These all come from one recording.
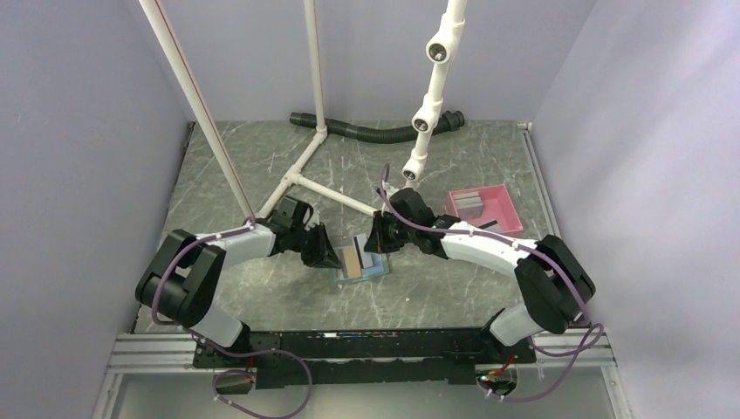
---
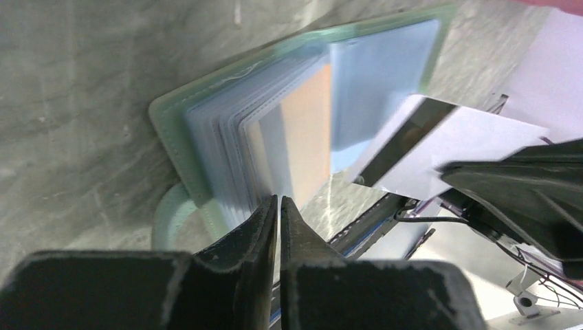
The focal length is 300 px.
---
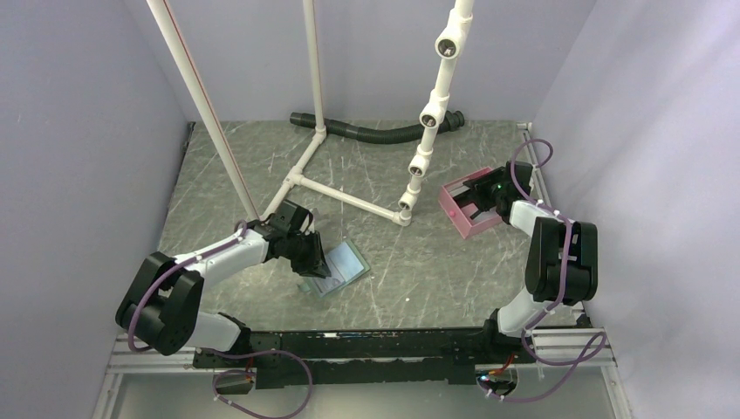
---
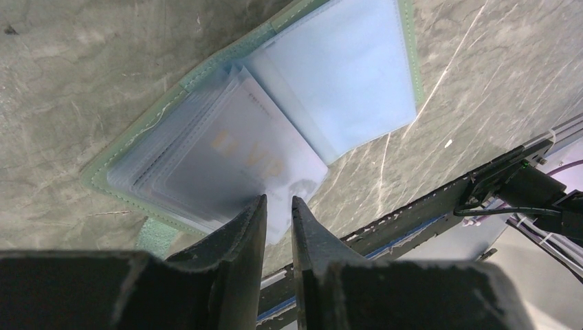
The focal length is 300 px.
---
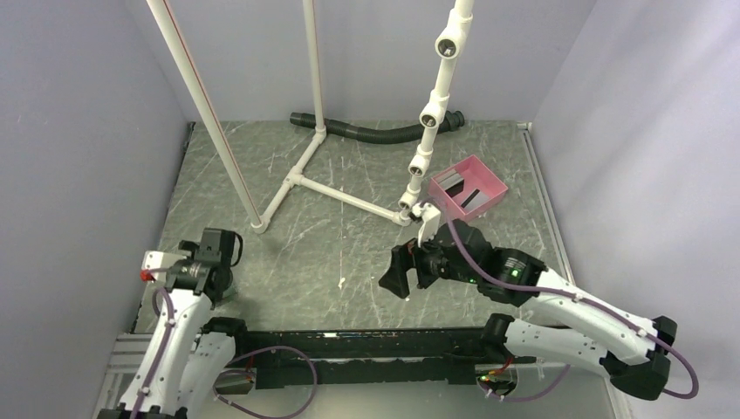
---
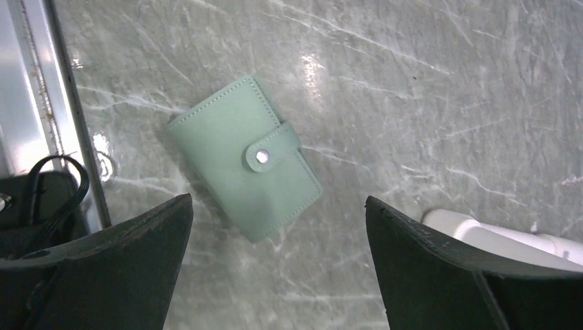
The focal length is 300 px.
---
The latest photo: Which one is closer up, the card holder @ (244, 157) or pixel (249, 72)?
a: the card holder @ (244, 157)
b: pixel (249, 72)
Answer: a: the card holder @ (244, 157)
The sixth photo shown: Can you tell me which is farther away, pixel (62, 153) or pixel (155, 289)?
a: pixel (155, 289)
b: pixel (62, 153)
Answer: b: pixel (62, 153)
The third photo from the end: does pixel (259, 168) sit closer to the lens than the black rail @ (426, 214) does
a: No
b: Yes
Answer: b: Yes
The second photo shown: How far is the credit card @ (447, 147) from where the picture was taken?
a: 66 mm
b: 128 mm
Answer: b: 128 mm
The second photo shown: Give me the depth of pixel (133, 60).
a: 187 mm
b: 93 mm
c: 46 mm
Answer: b: 93 mm
